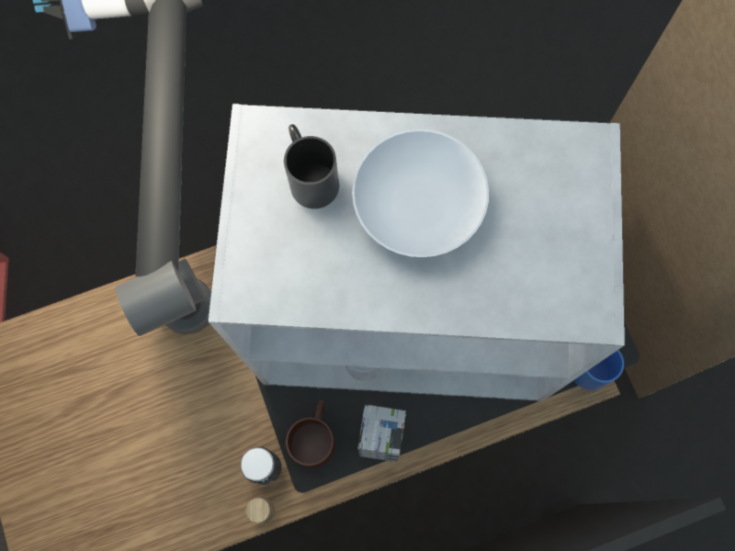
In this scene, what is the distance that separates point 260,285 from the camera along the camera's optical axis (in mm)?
1100

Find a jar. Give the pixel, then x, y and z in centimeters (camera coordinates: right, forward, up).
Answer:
(261, 466), at (-18.2, 146.7, -32.7)

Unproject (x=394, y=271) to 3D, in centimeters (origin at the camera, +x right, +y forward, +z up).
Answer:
(3.5, 110.3, 0.5)

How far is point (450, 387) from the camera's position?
5.255 feet

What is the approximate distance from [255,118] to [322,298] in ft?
0.885

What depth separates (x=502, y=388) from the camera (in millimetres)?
1600

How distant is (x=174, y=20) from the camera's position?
1.426m

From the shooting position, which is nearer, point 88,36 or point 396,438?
point 396,438

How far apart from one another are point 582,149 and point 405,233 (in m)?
0.268

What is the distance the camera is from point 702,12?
140.9cm

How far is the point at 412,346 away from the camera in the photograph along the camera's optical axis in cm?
135.0

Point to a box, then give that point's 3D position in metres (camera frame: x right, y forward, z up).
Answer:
[381, 432], at (0.023, 1.393, -0.257)

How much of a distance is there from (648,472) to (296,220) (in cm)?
157.8

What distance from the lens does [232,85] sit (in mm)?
2632

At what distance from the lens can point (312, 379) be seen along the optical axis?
63.32 inches

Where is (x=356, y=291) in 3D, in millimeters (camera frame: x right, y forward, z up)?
(-15, 1096, -21)

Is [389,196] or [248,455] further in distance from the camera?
[248,455]

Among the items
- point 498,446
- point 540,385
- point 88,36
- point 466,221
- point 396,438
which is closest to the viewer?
point 466,221

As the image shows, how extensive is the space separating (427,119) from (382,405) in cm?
63.9
